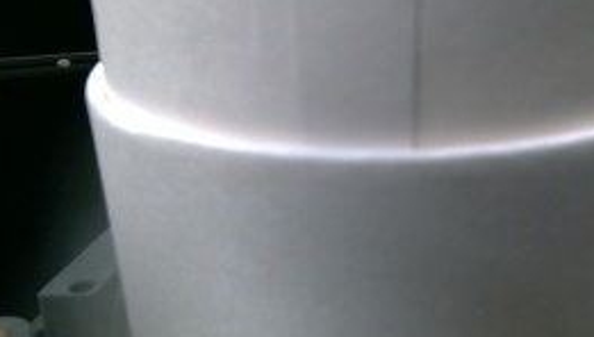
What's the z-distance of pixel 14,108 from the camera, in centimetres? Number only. 108.0
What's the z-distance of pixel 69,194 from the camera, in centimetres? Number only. 116.1
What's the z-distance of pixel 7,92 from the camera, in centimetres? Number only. 106.8
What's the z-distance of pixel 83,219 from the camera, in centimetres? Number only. 118.6
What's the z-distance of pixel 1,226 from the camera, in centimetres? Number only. 110.1
